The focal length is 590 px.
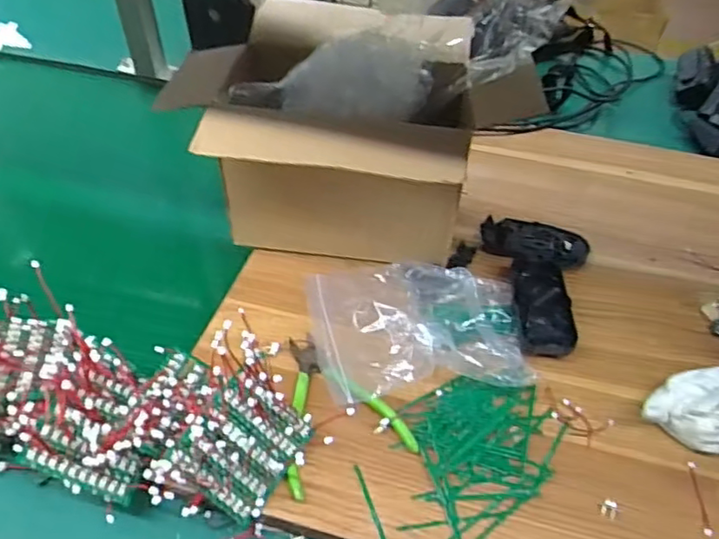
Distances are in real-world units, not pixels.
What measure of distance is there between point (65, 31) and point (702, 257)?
105.3cm

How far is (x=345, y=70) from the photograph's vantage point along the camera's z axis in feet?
1.73

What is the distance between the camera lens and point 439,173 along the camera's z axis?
1.553ft

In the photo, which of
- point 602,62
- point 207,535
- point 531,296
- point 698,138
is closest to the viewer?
point 207,535

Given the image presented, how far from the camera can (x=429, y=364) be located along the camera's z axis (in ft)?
1.64

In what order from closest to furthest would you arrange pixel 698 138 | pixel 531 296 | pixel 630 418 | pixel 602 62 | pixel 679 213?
pixel 630 418 → pixel 531 296 → pixel 679 213 → pixel 698 138 → pixel 602 62

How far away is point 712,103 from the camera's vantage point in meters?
0.83

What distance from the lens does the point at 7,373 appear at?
1.531 feet

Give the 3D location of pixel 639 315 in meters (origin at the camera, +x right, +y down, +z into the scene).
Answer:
(0.290, 0.048, 0.601)

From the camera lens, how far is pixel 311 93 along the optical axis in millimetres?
531

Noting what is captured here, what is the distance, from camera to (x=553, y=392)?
521 mm

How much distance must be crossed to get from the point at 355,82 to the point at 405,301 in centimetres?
21.0

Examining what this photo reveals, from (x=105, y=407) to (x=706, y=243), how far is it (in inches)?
25.63

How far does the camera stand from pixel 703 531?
444 mm

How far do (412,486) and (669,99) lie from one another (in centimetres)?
75.4

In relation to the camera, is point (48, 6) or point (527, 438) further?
point (48, 6)

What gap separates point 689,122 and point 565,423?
22.70 inches

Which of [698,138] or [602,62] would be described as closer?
[698,138]

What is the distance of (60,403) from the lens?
435 mm

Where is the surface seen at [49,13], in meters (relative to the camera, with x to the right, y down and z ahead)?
(-0.568, -0.471, 1.107)

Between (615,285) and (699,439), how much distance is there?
189 mm

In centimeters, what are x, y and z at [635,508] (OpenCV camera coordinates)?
(21.9, 19.0, 46.1)
